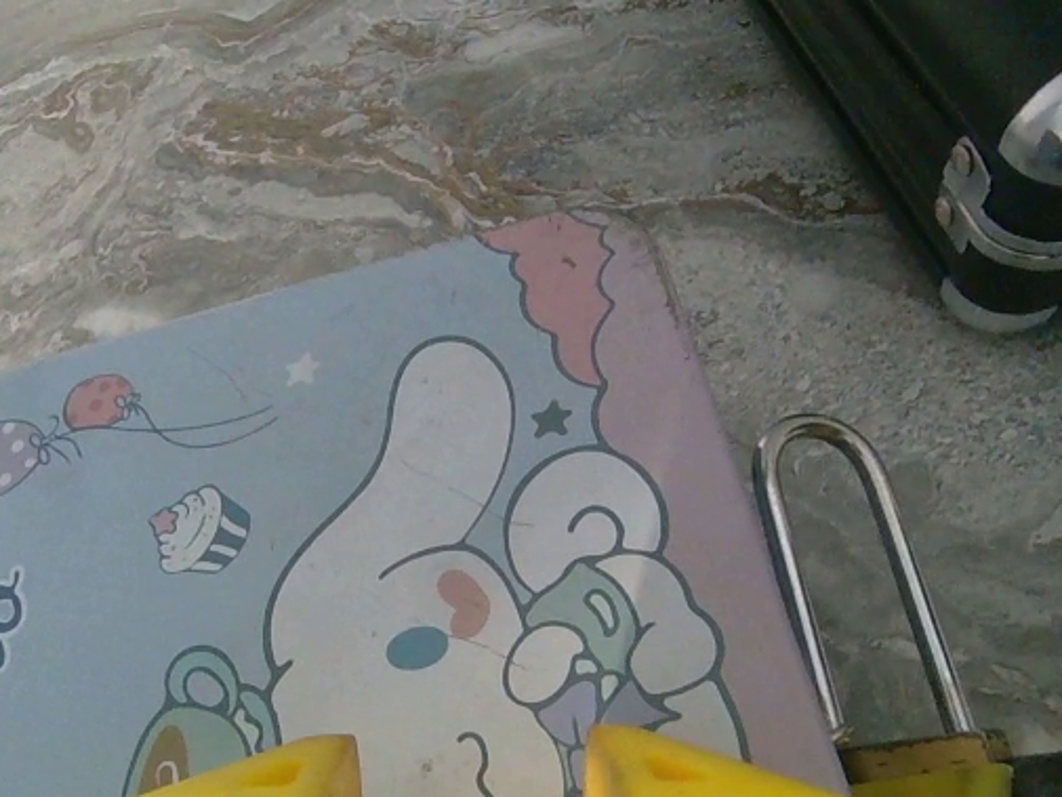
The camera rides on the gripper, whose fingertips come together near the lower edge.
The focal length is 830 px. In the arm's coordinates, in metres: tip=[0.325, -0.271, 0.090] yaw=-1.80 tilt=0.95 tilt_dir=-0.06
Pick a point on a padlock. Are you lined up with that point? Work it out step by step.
Padlock: at (924, 760)
Where the gripper would land if it went straight down: (485, 787)
Offset right in the image ≈ 0.055 m
Offset up in the image ≈ 0.004 m
Image right, in the arm's axes = (cos(yaw), sin(yaw)) = (cos(-1.80), sin(-1.80)) = (-0.227, -0.974)
Image up, in the arm's axes = (-sin(yaw), cos(yaw)) = (0.974, -0.227)
Move = offset right × image right + offset up × image up = 0.055 × (-0.227, -0.974) + 0.004 × (0.974, -0.227) = (-0.009, -0.054) m
Target = tip + move = (0.325, -0.271) + (-0.009, -0.054) = (0.316, -0.325) m
Distance to move = √((-0.009)² + (-0.054)²) = 0.055 m
Lined up (within 0.02 m)? 0.055 ≥ 0.02, so no
